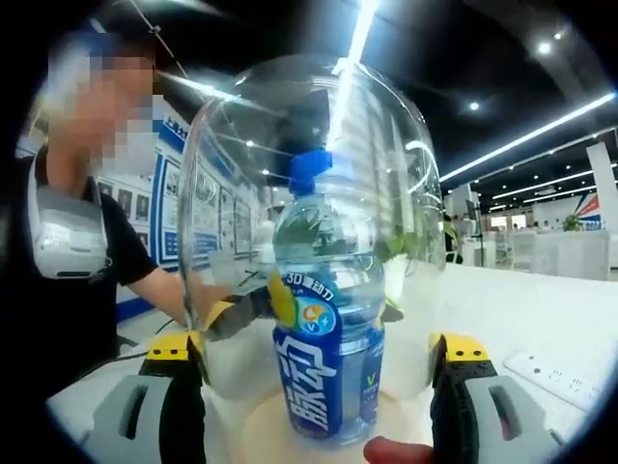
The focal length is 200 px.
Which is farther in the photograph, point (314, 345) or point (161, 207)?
point (161, 207)

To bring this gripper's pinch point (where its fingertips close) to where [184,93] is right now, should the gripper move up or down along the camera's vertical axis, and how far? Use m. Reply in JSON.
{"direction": "up", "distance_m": 1.914}

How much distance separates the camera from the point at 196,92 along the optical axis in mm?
1765

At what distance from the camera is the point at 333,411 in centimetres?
8.8

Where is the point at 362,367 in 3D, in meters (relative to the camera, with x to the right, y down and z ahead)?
(0.025, 0.070, 0.093)

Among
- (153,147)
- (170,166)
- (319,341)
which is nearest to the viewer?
(319,341)

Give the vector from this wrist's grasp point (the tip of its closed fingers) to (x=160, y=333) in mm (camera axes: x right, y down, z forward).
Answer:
(-352, 153, 185)

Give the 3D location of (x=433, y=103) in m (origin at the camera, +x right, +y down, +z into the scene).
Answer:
(1.648, -1.909, 2.094)

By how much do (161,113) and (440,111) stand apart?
364.4 cm

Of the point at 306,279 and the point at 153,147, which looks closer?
the point at 306,279

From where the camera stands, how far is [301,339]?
0.091m

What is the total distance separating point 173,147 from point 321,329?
102.81 inches

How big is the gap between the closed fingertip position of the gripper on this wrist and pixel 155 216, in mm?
2168

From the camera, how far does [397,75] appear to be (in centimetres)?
178.1

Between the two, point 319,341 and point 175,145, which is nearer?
point 319,341

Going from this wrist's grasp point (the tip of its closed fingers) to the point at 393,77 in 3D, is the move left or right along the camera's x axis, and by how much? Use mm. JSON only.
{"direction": "right", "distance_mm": 937}

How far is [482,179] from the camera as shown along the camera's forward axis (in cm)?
355.2

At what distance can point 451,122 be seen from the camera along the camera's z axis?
233.7cm

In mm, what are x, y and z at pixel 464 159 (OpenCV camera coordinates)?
(3020, -1620, 3147)

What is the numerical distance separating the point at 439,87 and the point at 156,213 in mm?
3623

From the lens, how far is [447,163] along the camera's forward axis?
3482mm

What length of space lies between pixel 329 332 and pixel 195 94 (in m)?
2.998

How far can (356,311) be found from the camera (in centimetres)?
9.2

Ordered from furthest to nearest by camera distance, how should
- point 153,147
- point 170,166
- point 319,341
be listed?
point 170,166 → point 153,147 → point 319,341

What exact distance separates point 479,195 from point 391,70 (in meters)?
4.171

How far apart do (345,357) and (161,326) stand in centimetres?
49.8

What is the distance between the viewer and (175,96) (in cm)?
157.1
